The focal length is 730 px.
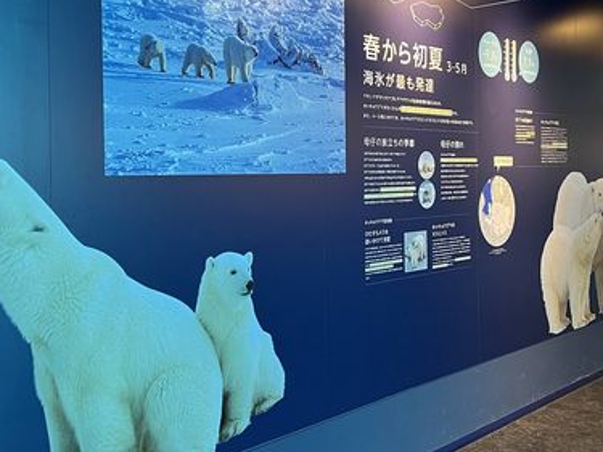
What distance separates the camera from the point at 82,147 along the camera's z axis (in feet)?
8.06

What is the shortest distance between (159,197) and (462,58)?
2210mm

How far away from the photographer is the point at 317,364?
3287mm

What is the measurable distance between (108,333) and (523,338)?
299cm

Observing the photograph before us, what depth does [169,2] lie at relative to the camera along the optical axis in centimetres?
269

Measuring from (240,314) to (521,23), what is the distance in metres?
2.87

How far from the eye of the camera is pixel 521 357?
4.64 metres

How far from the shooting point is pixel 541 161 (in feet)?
15.7

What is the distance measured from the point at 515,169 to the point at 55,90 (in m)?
3.03

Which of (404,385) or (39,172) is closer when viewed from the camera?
(39,172)

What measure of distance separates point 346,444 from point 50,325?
1.64 metres

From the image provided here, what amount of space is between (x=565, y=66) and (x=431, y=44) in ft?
5.32

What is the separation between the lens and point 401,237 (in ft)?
12.2

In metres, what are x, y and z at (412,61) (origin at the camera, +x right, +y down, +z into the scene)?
(0.58, -0.85, 3.77)

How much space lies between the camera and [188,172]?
109 inches

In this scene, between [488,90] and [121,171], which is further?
[488,90]

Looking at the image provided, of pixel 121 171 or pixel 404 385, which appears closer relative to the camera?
pixel 121 171

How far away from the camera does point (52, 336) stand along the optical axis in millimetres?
2382

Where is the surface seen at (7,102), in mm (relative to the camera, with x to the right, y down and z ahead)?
(-905, -381, 2265)

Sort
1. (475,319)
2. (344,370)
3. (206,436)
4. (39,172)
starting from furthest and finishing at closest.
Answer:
(475,319)
(344,370)
(206,436)
(39,172)

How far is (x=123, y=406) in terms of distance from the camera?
2556mm

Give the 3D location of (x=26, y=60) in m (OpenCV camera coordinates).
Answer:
(-0.87, -0.52, 2.31)

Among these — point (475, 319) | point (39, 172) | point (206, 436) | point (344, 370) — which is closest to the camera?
point (39, 172)
